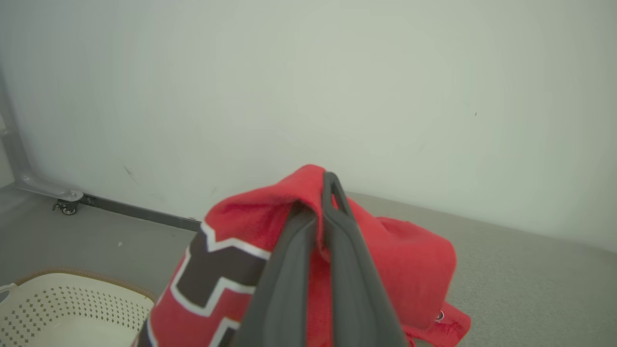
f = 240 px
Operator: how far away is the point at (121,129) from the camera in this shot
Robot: Around 62.5 cm.
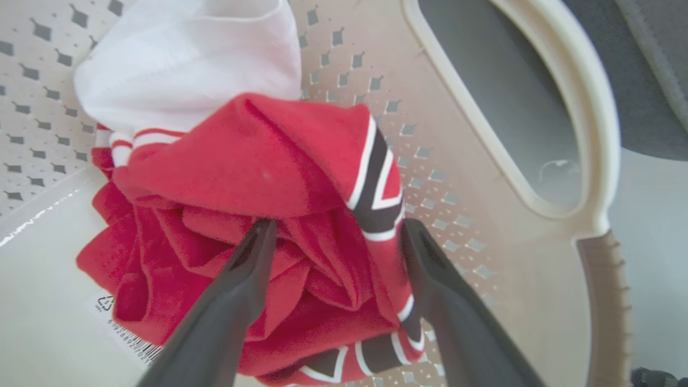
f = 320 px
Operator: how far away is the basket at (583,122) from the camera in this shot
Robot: Around 8.7 cm.
